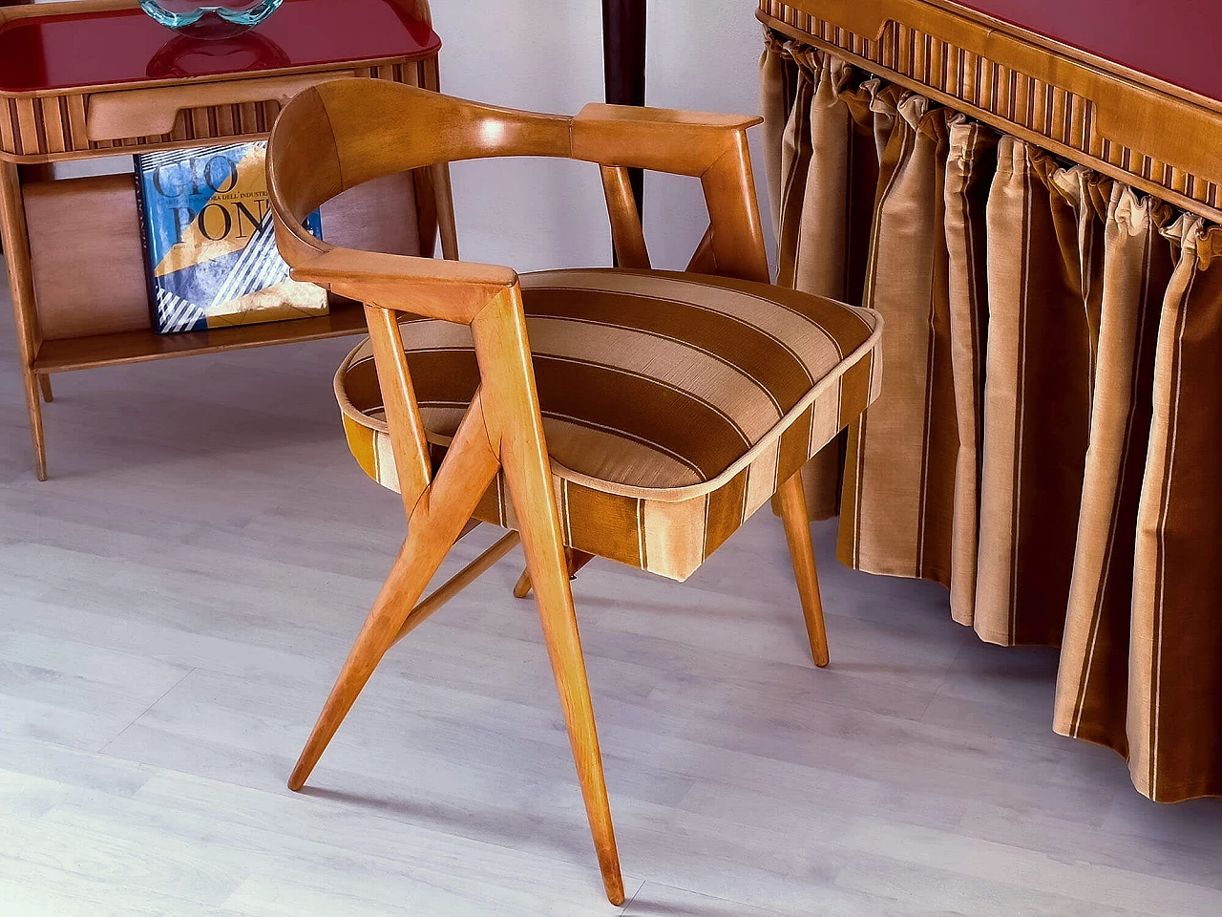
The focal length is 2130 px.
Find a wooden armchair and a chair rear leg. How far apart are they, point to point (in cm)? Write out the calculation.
Wooden armchair: at (585, 392), depth ≈ 212.5 cm
Chair rear leg: at (410, 571), depth ≈ 221.1 cm
Gap across the image ≈ 25.9 cm
Depth gap = 221.1 - 212.5 = 8.6 cm
Total distance = √(gap across the image² + depth gap²) = √(25.9² + 8.6²) = 27.3 cm
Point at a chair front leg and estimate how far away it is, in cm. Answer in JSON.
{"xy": [545, 551], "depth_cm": 210.0}
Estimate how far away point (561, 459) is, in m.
2.06
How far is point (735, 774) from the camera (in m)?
2.43
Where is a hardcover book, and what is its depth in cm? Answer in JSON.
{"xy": [217, 241], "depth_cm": 304.7}
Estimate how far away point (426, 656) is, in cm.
265.3
